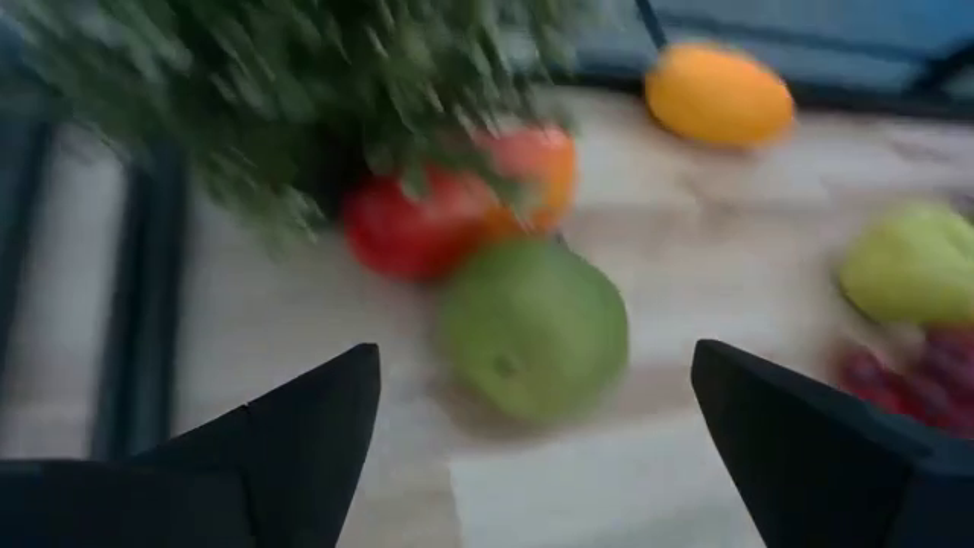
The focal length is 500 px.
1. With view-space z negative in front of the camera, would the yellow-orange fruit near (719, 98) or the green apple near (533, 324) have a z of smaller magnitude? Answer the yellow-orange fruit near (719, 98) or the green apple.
the green apple
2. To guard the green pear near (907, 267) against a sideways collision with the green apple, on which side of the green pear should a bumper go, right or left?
left
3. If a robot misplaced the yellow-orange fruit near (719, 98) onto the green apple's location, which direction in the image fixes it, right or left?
right
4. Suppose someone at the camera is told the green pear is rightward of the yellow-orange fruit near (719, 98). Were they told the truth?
yes
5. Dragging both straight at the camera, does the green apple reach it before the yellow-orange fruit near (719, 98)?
yes
